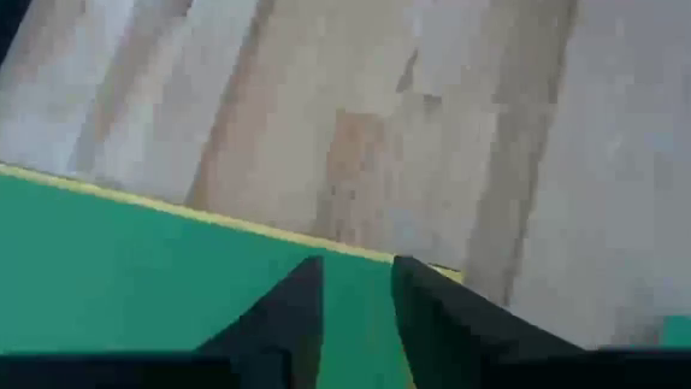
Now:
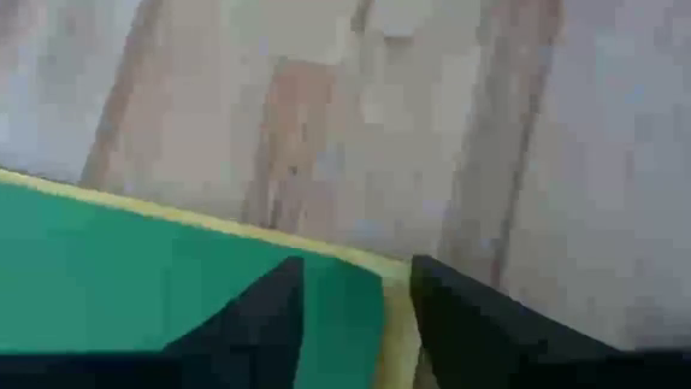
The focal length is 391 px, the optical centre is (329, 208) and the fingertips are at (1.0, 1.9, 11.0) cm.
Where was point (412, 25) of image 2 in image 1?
[443, 89]
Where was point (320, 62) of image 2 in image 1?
[374, 113]
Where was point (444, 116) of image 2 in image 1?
[468, 154]
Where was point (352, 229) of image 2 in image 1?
[398, 242]
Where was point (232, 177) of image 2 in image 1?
[305, 200]
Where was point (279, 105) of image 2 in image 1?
[342, 145]
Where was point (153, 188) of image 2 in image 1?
[243, 208]
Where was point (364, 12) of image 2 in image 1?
[405, 80]
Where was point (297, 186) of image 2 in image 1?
[355, 208]
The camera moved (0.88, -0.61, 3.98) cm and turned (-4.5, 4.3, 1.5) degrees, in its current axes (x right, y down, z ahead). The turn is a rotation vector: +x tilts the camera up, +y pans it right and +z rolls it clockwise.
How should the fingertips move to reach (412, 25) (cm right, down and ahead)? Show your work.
Same point in image 1: (443, 89)
Lens distortion: small
With the camera's turn undone = (443, 89) rotated by (4.5, -4.3, -1.5) degrees = (411, 55)
Parallax in y = 55 - 25 = 30 px
Pixels from centre = 55 - 208 = -153 px
Depth = (focal length * move down - pixels from centre * move ahead) / parallax = (391 * (-0.61) - (-153) * 3.98) / 30 = (-238.51 - (-608.94)) / 30 = 370.43 / 30 = 12.3 cm
Right of the camera = (x - centre x) * depth / focal length = (412 - 329) * 12.3 / 391 = 2.6 cm
Down from the camera = (y - centre y) * depth / focal length = (25 - 208) * 12.3 / 391 = -5.8 cm
From the fingertips = (right, down, depth) - fingertips = (2.6, -5.8, 12.3) - (1.0, 1.9, 11.0) = (1.6, -7.7, 1.3) cm
Would closing now pinch that exact spot? no
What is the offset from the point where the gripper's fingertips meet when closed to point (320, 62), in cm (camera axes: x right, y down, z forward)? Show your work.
Same point in image 1: (374, 113)
Lens distortion: small
With the camera's turn undone = (374, 113) rotated by (4.5, -4.3, -1.5) degrees = (342, 80)
Parallax in x = 342 - 320 = 22 px
Pixels from centre = 342 - 329 = 13 px
Depth = (focal length * move right - pixels from centre * move ahead) / parallax = (391 * 0.88 - 13 * 3.98) / 22 = (344.08 - 51.74) / 22 = 292.34 / 22 = 13.3 cm
Right of the camera = (x - centre x) * depth / focal length = (320 - 329) * 13.3 / 391 = -0.3 cm
Down from the camera = (y - centre y) * depth / focal length = (62 - 208) * 13.3 / 391 = -5.0 cm
From the fingertips = (right, down, depth) - fingertips = (-0.3, -5.0, 13.3) - (1.0, 1.9, 11.0) = (-1.3, -6.9, 2.3) cm
Would closing now pinch that exact spot? no
